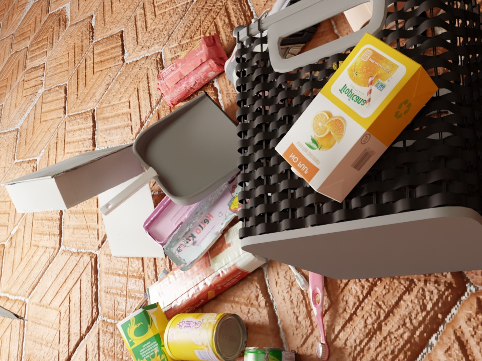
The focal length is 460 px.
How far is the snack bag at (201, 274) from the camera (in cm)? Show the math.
Opposite edges: (145, 303), (240, 239)
True size ≈ 18.1 cm
Size in the image = √((240 - 145)² + (303 - 239)²) = 115 px
Depth = focal length × true size / size in the image = 460 × 18.1 / 115 = 72.4 cm
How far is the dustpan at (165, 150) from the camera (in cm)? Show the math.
Opposite edges: (101, 213), (234, 123)
True size ≈ 26.2 cm
Size in the image = √((234 - 101)² + (213 - 123)²) = 161 px
Depth = focal length × true size / size in the image = 460 × 26.2 / 161 = 74.9 cm
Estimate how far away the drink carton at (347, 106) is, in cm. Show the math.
Opposite edges: (407, 56), (306, 182)
True size ≈ 12.8 cm
Size in the image = √((407 - 306)² + (182 - 56)²) = 161 px
Depth = focal length × true size / size in the image = 460 × 12.8 / 161 = 36.6 cm
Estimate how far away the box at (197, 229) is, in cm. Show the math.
Opposite edges: (163, 249), (236, 176)
True size ≈ 17.1 cm
Size in the image = √((236 - 163)² + (249 - 176)²) = 103 px
Depth = focal length × true size / size in the image = 460 × 17.1 / 103 = 76.4 cm
